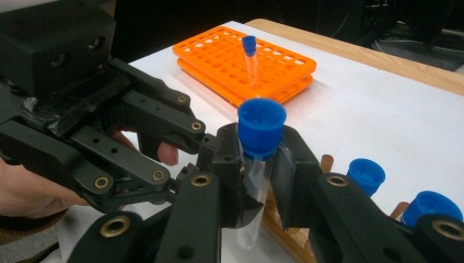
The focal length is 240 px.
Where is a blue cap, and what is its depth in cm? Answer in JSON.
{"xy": [262, 112], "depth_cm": 7.0}
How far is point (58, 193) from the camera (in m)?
0.12
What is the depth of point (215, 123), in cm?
34.9
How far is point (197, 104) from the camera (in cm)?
38.6
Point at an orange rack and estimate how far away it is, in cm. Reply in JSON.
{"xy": [210, 53], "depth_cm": 41.6}
